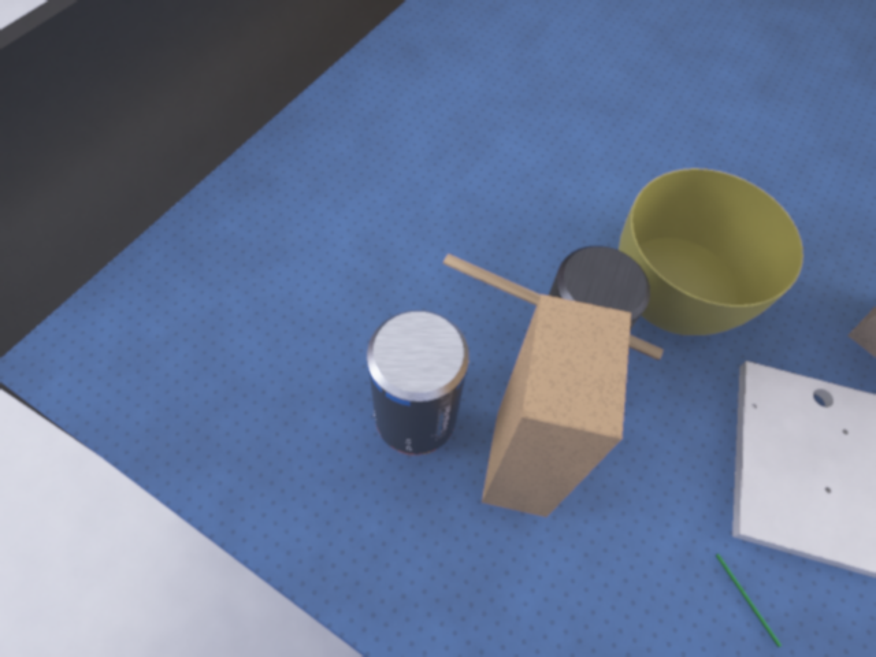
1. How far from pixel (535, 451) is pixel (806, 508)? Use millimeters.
267
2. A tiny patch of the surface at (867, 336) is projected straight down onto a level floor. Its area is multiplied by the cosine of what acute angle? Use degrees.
90
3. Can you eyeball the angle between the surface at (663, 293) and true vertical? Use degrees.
2
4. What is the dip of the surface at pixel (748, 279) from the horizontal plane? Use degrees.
67
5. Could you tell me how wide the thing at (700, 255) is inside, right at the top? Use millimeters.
139
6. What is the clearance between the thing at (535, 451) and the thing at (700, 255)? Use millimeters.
120
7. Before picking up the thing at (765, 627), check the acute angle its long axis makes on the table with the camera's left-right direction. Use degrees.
63
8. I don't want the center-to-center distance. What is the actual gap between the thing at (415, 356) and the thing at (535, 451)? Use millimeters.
32
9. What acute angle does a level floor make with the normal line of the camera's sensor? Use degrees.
61
